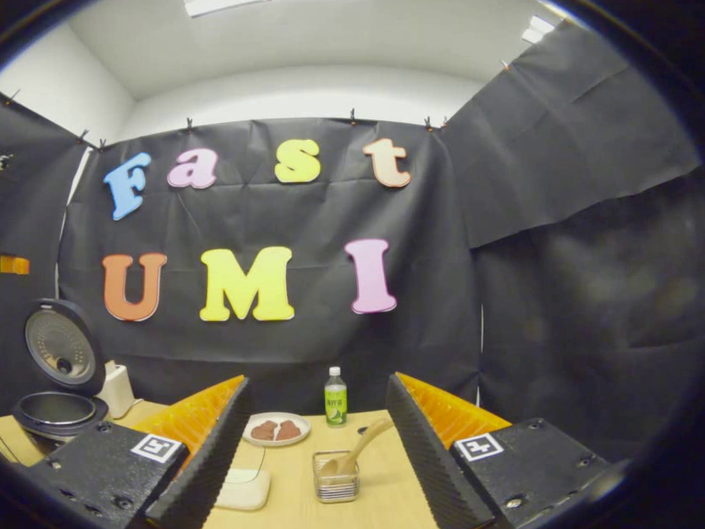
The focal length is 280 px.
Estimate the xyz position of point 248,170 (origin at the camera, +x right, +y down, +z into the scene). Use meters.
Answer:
(-0.423, -0.453, 1.015)

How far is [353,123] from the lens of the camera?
113.9 centimetres

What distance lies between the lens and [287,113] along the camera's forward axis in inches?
44.77

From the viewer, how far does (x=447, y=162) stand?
1.12 meters

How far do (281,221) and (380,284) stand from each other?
46.6cm

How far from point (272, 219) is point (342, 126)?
0.62 metres

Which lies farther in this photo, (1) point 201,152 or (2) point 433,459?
(1) point 201,152

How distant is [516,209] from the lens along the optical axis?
79.4 cm

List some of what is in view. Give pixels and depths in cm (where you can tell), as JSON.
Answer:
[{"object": "plate", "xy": [277, 429], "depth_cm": 59.5}, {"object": "cooker", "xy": [58, 411]}, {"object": "green bottle", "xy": [334, 397], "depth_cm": 65.6}, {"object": "white dish", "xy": [244, 489]}, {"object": "holder", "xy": [336, 483]}]

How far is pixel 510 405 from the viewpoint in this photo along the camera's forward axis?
0.74 meters

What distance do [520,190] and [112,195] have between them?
65.85 inches

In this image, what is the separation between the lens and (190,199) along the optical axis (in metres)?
0.94

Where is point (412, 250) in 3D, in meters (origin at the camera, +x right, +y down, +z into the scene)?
(0.235, -0.064, 1.038)

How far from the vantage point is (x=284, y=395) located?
86.1 centimetres

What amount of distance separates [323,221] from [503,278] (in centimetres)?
72.7

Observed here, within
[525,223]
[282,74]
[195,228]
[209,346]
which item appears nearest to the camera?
[525,223]

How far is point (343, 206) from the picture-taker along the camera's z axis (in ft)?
3.44

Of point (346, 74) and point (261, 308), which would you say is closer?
point (261, 308)
